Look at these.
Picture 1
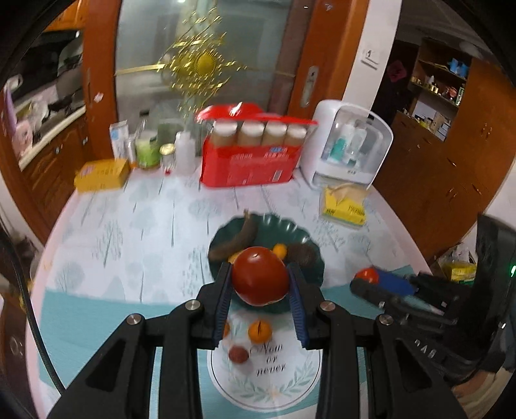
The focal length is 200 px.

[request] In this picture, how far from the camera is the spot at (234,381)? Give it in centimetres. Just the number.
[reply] 23.4
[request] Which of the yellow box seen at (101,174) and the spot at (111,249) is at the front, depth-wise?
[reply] spot at (111,249)
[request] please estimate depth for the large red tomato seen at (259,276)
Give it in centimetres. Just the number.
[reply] 10.0
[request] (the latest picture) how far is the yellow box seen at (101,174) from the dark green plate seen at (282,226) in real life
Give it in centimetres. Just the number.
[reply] 53.9
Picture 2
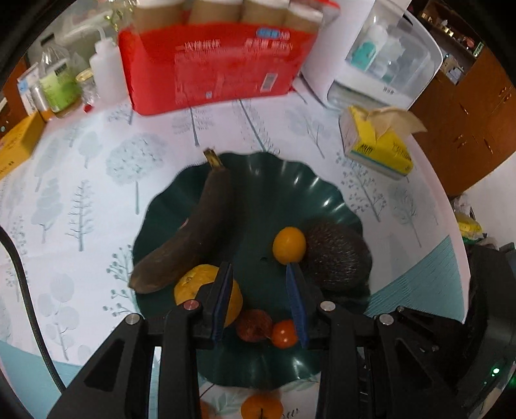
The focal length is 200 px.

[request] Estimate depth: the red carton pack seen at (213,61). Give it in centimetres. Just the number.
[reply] 18.9
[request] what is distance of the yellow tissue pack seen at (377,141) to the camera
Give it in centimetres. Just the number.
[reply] 24.7
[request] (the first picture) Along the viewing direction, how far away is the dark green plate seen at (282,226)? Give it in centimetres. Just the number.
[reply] 46.2
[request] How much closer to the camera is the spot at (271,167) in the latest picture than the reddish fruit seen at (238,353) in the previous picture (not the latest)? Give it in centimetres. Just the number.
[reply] 3.4
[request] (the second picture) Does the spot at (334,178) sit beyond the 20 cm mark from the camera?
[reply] Yes
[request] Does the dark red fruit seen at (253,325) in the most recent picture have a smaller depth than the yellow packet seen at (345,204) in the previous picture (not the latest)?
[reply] Yes
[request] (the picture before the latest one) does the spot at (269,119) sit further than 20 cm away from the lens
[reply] Yes
